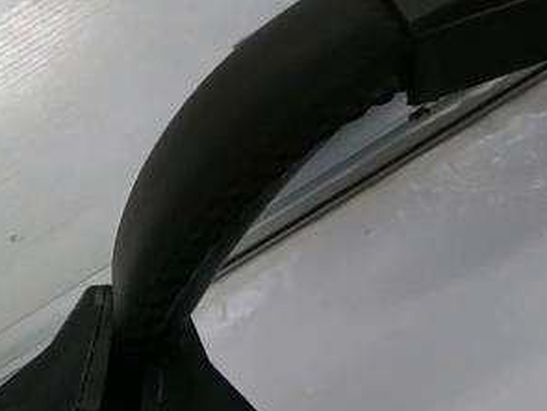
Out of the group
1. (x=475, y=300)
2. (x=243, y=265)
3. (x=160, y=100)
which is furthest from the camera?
(x=475, y=300)

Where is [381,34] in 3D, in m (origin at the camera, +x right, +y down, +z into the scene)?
(0.013, -0.021, 0.091)

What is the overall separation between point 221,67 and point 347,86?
0.021 meters

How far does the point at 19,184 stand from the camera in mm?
412

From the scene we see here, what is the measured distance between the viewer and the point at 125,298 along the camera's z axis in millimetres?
106

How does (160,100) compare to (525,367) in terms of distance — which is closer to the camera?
(160,100)

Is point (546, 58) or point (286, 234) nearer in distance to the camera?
point (546, 58)

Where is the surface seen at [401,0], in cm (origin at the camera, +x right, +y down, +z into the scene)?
(1.5, -2.4, 9.1)

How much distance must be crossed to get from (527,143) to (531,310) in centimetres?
10.8

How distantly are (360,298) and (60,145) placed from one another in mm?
206

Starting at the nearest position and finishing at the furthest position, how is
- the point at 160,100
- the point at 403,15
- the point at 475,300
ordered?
1. the point at 403,15
2. the point at 160,100
3. the point at 475,300

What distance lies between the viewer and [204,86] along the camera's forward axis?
10.4 cm

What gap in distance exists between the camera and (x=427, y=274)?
46.7 cm

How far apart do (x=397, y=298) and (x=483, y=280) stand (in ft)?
0.180

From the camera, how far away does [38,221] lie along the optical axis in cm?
41.9

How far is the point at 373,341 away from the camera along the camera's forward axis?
1.548ft

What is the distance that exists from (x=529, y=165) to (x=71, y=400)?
1.367ft

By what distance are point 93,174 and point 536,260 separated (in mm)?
279

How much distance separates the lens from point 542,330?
49.2 cm

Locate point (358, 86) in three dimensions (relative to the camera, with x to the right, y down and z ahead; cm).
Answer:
(1.0, -1.4, 9.1)

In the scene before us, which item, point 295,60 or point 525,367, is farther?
point 525,367

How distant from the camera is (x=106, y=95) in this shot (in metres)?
0.409

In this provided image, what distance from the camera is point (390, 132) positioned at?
1.477ft
